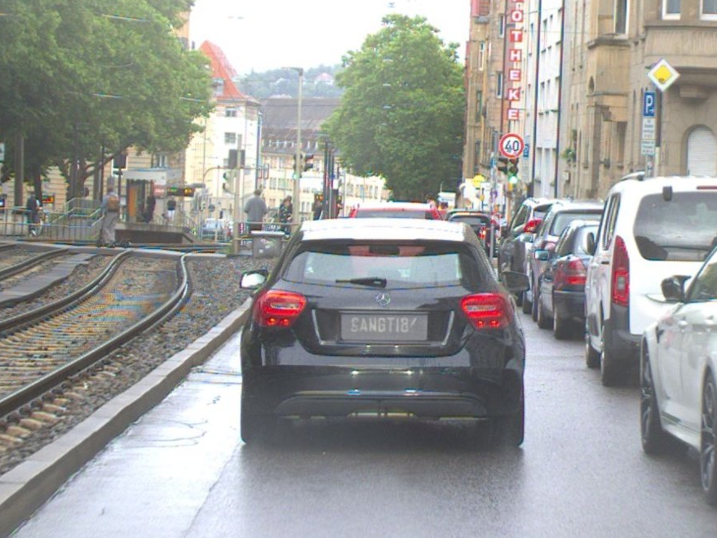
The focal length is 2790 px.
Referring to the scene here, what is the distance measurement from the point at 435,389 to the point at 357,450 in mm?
853

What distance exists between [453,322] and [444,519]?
2.93m

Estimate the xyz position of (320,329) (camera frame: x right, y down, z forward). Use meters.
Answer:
(-0.22, 0.36, 16.58)

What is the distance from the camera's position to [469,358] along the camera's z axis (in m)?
16.5

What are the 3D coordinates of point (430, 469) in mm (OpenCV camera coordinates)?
(421, 1161, 16299)

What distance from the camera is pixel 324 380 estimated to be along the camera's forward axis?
16.4m

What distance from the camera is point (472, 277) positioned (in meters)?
16.5

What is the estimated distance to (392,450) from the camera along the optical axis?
1670 cm

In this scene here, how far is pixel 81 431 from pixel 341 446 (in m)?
1.65

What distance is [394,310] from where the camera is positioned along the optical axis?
16.6m

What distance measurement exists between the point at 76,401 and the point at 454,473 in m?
4.89

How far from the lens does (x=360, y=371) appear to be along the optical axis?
16.4 meters

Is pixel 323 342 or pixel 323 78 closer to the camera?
pixel 323 342

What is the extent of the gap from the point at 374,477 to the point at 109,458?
5.02 ft

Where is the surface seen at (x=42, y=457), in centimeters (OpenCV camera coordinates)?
(-179, 106, 1586)

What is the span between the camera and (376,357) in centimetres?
1654

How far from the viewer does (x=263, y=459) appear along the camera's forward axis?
54.6 feet

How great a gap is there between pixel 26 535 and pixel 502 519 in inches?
96.6

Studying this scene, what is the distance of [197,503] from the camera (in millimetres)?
14080
